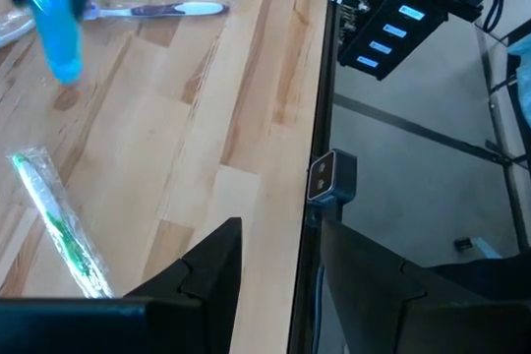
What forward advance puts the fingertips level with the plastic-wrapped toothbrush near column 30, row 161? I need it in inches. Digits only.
6.1
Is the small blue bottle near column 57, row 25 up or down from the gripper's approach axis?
up
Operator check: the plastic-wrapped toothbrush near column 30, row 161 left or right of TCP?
left
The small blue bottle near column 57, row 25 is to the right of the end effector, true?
no
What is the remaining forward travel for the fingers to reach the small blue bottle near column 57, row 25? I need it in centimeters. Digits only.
8.7
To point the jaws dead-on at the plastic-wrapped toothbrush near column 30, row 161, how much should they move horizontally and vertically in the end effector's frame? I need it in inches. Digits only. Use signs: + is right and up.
(-7.7, -0.8)
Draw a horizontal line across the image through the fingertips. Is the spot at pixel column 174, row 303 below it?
yes
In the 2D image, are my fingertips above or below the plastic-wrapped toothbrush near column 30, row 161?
below
